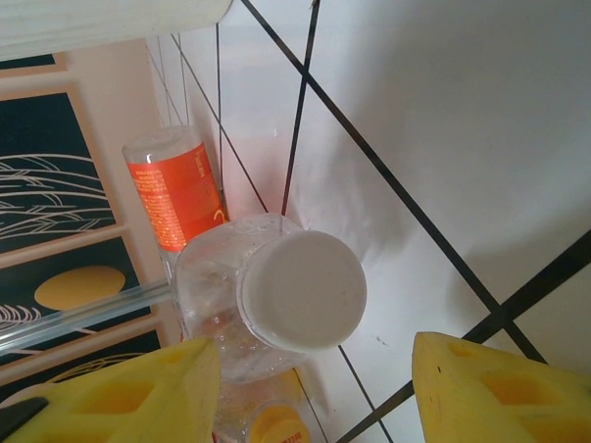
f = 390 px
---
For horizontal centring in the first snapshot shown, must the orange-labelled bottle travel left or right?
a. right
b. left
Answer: a
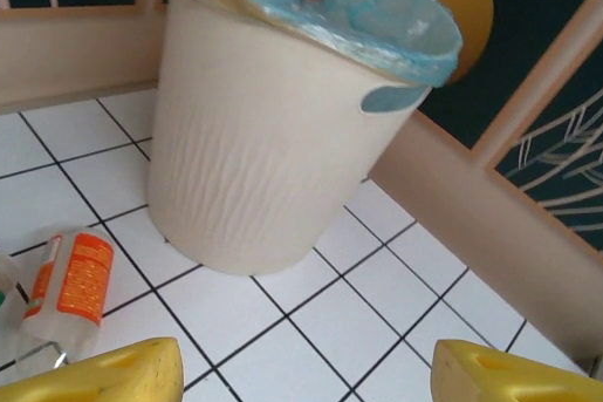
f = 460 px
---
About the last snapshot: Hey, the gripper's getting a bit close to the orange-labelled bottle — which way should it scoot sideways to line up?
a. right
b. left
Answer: b
